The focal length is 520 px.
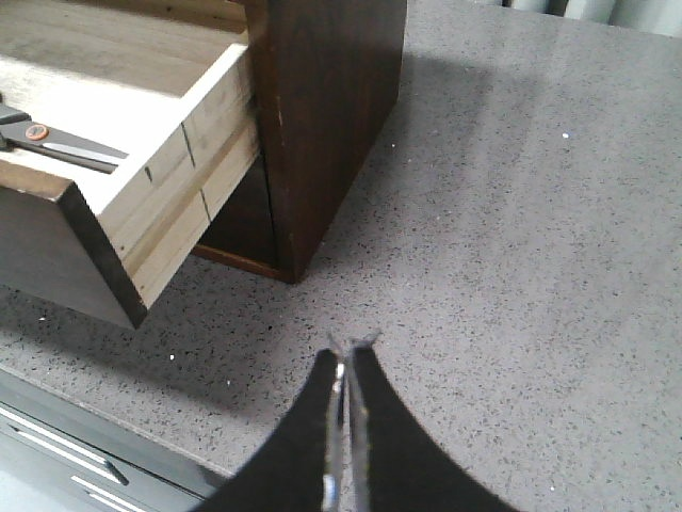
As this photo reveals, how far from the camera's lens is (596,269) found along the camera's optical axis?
0.381 m

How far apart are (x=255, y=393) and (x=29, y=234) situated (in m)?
0.171

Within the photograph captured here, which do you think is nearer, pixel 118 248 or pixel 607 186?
pixel 118 248

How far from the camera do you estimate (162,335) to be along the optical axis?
0.343 meters

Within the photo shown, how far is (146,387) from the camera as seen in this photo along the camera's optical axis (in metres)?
0.319

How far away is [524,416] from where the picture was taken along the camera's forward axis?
0.308m

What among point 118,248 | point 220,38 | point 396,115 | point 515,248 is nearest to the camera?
point 118,248

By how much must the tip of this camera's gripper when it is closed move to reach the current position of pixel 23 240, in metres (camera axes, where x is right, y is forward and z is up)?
(-0.116, 0.072, 0.033)

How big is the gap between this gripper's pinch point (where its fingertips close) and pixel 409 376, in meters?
0.216

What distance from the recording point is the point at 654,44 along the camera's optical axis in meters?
0.599

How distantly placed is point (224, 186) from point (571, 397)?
0.777 feet

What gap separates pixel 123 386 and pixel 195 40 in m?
0.229

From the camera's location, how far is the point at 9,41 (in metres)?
0.357

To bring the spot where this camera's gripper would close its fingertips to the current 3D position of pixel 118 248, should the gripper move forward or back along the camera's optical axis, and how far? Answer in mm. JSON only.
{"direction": "forward", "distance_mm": 79}

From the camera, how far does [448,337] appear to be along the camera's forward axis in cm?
34.3

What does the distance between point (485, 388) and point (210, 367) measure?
17.0cm

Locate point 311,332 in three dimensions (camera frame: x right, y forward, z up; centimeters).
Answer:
(-2.2, 34.4, -5.8)

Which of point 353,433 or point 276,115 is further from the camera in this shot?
point 276,115

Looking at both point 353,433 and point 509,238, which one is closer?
point 353,433

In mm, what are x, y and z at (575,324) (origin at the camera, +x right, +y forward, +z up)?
(153, 349, -53)

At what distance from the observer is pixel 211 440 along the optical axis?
299 mm

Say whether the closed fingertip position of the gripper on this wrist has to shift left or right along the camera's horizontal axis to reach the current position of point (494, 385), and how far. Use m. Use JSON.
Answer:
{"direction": "right", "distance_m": 0.091}

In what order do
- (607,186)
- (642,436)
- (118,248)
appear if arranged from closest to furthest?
(118,248) → (642,436) → (607,186)

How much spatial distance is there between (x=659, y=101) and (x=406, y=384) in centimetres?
41.0

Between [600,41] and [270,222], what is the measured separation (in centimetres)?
49.1

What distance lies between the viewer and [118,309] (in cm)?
20.5

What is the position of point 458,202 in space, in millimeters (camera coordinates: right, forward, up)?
(93, 427, 35)
